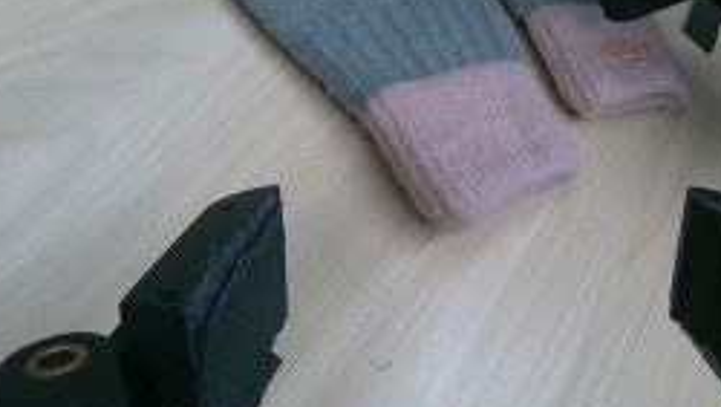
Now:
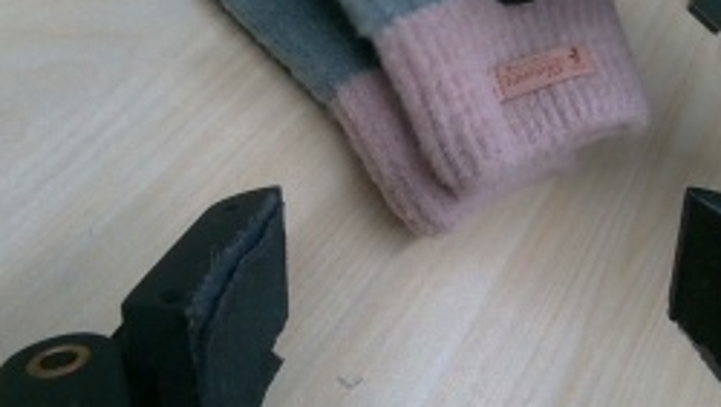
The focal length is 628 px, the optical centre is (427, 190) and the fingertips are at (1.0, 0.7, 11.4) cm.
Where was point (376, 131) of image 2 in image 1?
[404, 138]
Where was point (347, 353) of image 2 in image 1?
[379, 339]
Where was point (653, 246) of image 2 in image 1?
[654, 247]
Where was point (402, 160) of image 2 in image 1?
[428, 164]
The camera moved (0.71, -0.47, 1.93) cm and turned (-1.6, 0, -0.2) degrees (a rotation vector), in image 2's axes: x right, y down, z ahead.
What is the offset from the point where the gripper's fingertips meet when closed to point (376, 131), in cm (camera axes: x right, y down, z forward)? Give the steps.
In image 1: (404, 138)
Lens distortion: small
With the camera's turn undone = (404, 138) rotated by (1.6, 0, 0.2) degrees = (404, 120)
Shift in x = 404 - 376 = 28 px
Pixels from centre = 404 - 427 = -23 px
Depth = (focal length * move right - pixels from centre * move ahead) / shift = (628 * 0.71 - (-23) * 1.93) / 28 = (445.88 - (-44.39)) / 28 = 490.27 / 28 = 17.5 cm
Right of the camera = (x - centre x) * depth / focal length = (376 - 427) * 17.5 / 628 = -1.4 cm
Down from the camera = (y - centre y) * depth / focal length = (131 - 190) * 17.5 / 628 = -1.6 cm
Offset = (right, down, depth) - fingertips = (-1.4, -1.6, 17.5) - (1.0, 0.7, 11.4) = (-2.4, -2.3, 6.1) cm
Between the fingers? no
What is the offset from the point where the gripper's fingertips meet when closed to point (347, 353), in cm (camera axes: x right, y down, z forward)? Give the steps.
In image 1: (379, 339)
Lens distortion: small
With the camera's turn undone = (379, 339) rotated by (1.6, 0, 0.2) degrees = (379, 320)
Shift in y = 320 - 353 = -33 px
Pixels from centre = 320 - 190 = 130 px
Depth = (focal length * move down - pixels from centre * move ahead) / shift = (628 * (-0.47) - 130 * 1.93) / (-33) = (-295.16 - 250.9) / (-33) = -546.06 / (-33) = 16.5 cm
Right of the camera = (x - centre x) * depth / focal length = (347 - 427) * 16.5 / 628 = -2.1 cm
Down from the camera = (y - centre y) * depth / focal length = (353 - 190) * 16.5 / 628 = 4.3 cm
Offset = (right, down, depth) - fingertips = (-2.1, 4.3, 16.5) - (1.0, 0.7, 11.4) = (-3.1, 3.6, 5.1) cm
Between the fingers? no
